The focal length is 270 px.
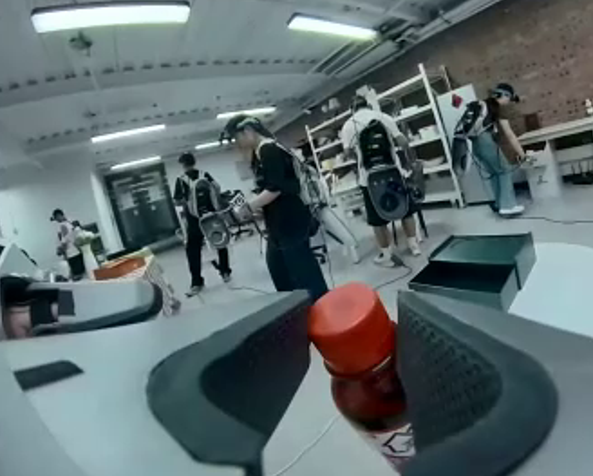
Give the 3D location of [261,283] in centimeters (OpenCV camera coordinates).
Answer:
(-41.2, 53.1, 335.4)

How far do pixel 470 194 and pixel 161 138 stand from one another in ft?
19.624

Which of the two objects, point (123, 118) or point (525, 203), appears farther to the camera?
point (123, 118)

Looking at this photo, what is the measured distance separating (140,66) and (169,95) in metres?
1.180

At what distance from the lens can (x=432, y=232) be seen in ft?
9.521

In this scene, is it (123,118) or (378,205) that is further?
(123,118)

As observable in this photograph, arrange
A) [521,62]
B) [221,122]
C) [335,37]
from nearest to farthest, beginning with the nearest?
[521,62] → [335,37] → [221,122]

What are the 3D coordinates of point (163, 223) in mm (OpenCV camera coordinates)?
(-2918, -216, 6017)

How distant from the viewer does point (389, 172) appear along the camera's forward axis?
7.077ft

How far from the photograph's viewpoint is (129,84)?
3069mm

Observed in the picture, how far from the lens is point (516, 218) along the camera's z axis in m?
2.262

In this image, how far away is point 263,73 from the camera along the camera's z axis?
387.8cm

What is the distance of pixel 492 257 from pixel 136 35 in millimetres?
3621

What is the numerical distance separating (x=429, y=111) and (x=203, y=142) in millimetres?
4668

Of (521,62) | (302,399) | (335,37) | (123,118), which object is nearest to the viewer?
(302,399)

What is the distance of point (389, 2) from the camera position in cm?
243.7

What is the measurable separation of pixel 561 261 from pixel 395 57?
455.5 cm

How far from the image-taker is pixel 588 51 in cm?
148.2

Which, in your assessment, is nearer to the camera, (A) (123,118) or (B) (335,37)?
(B) (335,37)

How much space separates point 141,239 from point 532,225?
6.692 meters

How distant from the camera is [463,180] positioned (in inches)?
122.20

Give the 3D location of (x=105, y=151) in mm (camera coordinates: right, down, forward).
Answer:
(-4065, -1549, 5182)

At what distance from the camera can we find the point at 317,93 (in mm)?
4999
